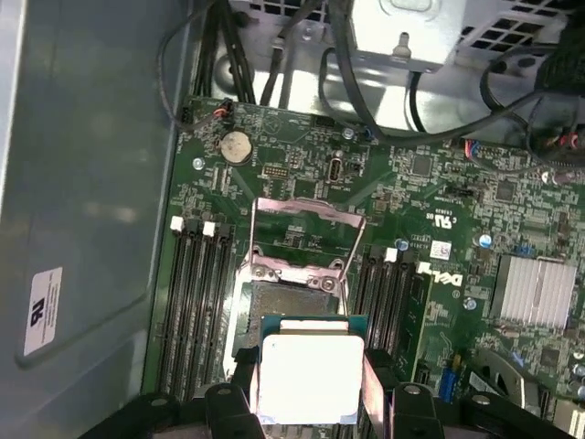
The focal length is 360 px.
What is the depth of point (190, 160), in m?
0.242
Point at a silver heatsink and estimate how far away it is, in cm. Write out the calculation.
Position in the image: (535, 291)
Opposite edges: (504, 285), (569, 299)
Apparent size = sqrt((569 - 504)**2 + (299 - 285)**2) = 66 px
Real size ~ 4.5 cm
Distance = focal length * real size / apparent size = 360 * 4.5 / 66 = 24.5 cm
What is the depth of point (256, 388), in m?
0.131
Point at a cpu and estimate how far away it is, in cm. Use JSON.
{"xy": [306, 375], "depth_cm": 14.6}
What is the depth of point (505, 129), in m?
0.251
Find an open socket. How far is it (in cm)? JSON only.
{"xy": [288, 306], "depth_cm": 24.2}
